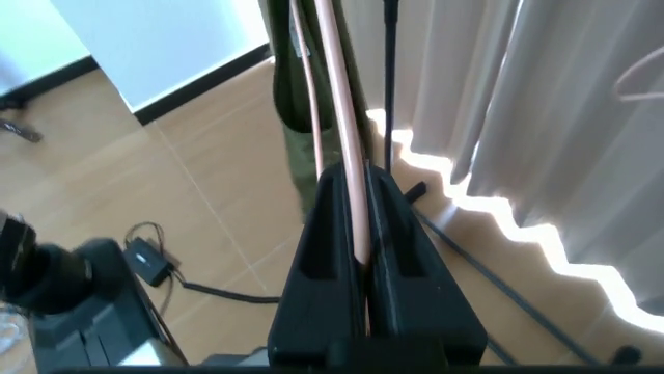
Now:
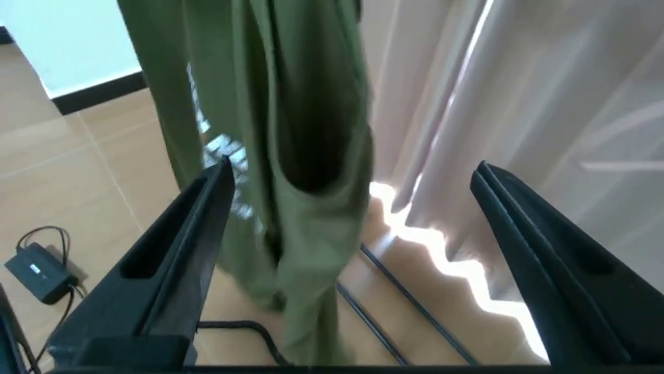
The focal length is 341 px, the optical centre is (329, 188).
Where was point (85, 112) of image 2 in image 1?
[160, 120]
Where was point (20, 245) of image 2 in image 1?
[127, 239]
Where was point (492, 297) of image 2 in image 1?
[570, 260]
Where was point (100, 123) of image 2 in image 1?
[173, 129]
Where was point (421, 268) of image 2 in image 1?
[488, 236]
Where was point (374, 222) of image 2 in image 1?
[433, 196]
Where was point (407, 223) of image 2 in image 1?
[468, 193]
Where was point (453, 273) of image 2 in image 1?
[524, 239]
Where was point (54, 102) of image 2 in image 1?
[135, 115]
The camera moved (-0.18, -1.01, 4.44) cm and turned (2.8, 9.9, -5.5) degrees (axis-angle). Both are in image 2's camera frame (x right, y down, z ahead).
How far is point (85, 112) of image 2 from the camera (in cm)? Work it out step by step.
Same point in image 1: (160, 120)
Lens distortion: small
Without the rotation = (160, 120) rotated by (-2.8, -9.9, 5.5) degrees = (89, 110)
Shift in x = 89 - 85 = 4 px, too small to triangulate
Depth by eye ≈ 150.5 cm
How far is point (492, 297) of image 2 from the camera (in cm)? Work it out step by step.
Same point in image 1: (570, 260)
Lens distortion: small
Without the rotation = (570, 260) rotated by (-2.8, -9.9, 5.5) degrees = (485, 288)
Shift in y = 288 - 297 = -9 px, too small to triangulate
Depth by eye ≈ 105.9 cm
